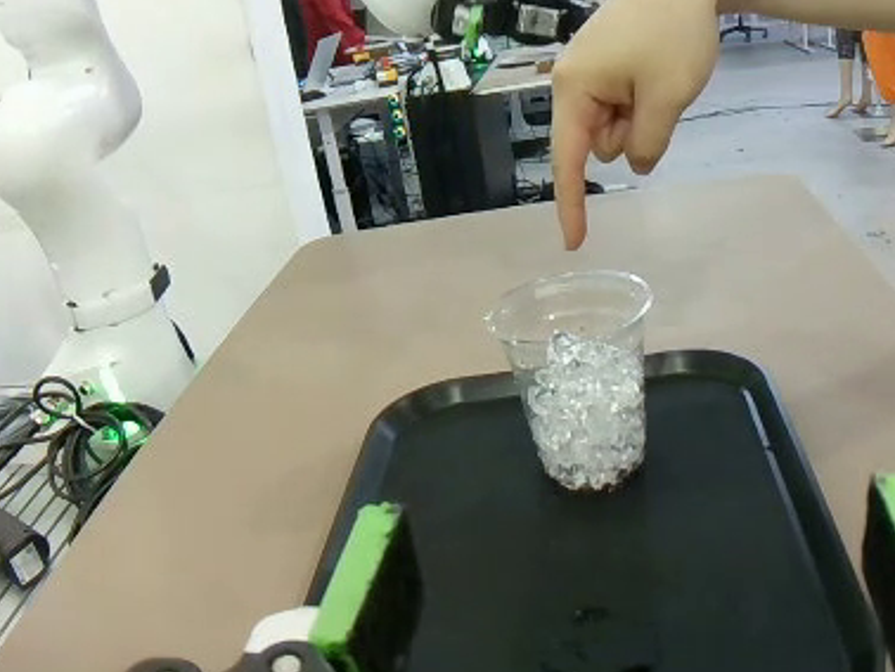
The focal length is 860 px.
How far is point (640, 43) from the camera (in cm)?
41.2
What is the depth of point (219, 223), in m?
1.902
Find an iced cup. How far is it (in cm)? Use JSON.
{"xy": [583, 384], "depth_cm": 42.5}
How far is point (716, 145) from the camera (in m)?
4.645
